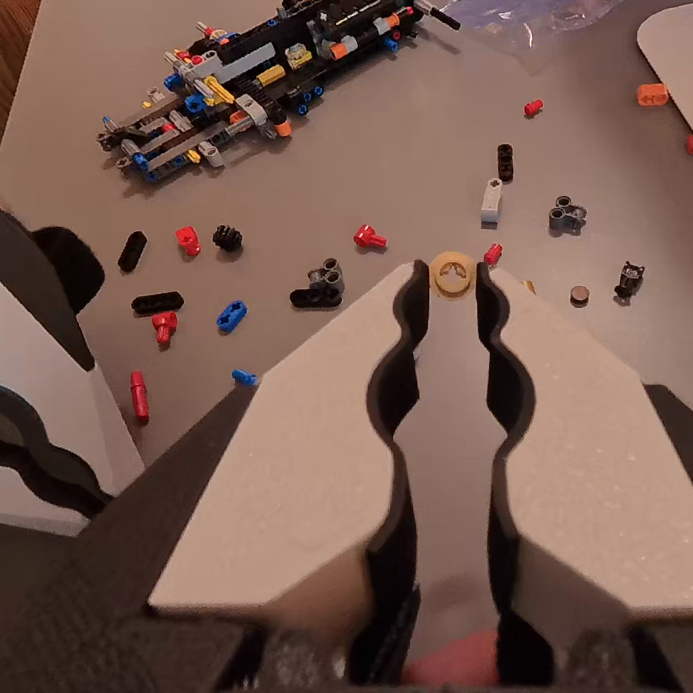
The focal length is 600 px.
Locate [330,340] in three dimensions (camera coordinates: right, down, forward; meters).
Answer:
(-0.002, -0.001, 0.106)

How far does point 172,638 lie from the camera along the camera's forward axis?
0.065m

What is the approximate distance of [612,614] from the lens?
0.061 m

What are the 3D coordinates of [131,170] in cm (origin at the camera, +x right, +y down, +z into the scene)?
(-11.3, -9.7, 34.8)

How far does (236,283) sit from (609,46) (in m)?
0.253

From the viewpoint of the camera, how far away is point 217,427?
91 millimetres

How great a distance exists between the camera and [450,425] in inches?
9.05

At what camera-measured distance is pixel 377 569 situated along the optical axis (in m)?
0.071

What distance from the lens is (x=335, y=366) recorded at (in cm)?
10.0

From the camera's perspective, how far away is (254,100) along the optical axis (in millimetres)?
345

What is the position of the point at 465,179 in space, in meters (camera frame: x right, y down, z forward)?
(0.063, -0.086, 0.296)

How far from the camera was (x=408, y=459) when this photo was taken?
9.00 inches

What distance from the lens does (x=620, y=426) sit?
8.1 centimetres
